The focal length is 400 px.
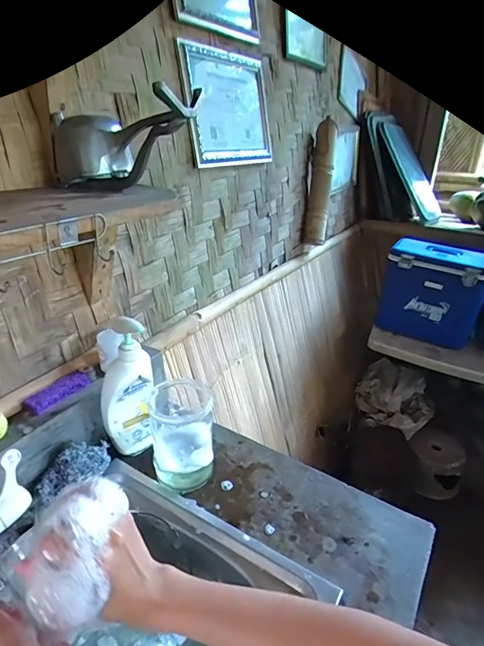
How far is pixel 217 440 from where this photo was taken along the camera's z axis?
729 mm

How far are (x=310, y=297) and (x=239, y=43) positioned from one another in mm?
847

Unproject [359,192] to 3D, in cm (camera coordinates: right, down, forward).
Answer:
(55.8, -61.6, 188.7)

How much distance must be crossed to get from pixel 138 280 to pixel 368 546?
0.61m

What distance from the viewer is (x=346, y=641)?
29.5cm

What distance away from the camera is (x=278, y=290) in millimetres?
1328

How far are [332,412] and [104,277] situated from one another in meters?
1.18

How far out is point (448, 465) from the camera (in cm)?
164.5

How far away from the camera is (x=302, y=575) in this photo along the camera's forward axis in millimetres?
504

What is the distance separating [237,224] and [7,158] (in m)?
0.62

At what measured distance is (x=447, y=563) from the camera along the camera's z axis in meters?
1.33

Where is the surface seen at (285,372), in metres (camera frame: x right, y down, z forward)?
(0.149, 0.167, 1.351)

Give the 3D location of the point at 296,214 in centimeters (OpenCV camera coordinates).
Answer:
(18.9, -37.9, 139.2)

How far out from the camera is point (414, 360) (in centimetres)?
151.4

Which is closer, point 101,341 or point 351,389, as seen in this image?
point 101,341

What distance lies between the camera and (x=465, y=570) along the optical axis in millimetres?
1319

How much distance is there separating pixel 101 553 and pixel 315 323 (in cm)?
132.1

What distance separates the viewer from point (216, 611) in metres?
0.33

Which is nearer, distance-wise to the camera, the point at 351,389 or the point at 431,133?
the point at 351,389

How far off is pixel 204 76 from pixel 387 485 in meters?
1.57

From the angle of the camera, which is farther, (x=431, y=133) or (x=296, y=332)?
(x=431, y=133)

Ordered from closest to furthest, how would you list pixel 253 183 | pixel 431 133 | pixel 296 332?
1. pixel 253 183
2. pixel 296 332
3. pixel 431 133

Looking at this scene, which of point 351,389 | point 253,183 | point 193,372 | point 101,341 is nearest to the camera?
point 101,341
